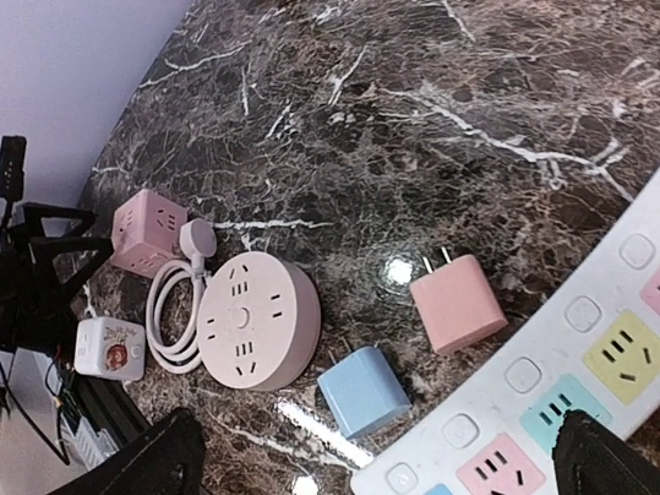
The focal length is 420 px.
Input: Tell me the along-axis distance from the gripper's tips to the small pink plug. Give it in centimeters.
Output: ~11.6 cm
Input: left/right distance from the fingertips to the pink socket cube at x=147, y=224
Give it in centimeters.
Output: left 21.1 cm
Input: I need the approach-axis distance from the fingertips to the pink socket cube at x=147, y=224. Give it in centimeters.
Output: ~24.6 cm
Input: Before grasping the small pink plug, should you move the gripper right? True or false?
Output: true
